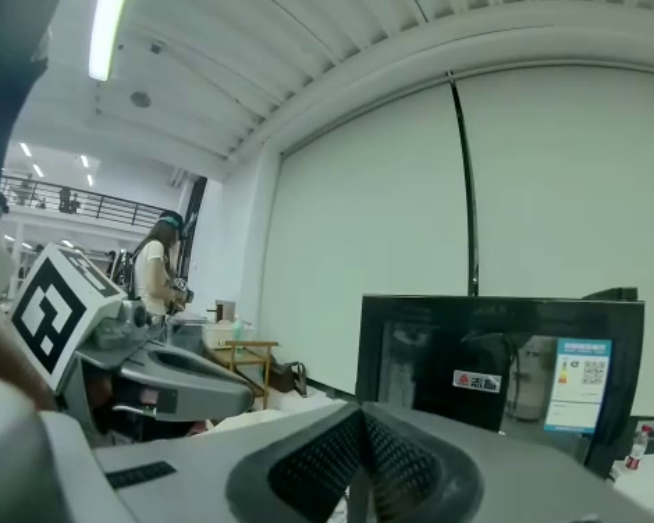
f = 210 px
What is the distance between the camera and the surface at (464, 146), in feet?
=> 3.0 feet.
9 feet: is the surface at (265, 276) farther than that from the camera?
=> No.
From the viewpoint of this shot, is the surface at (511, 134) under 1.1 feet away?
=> No.
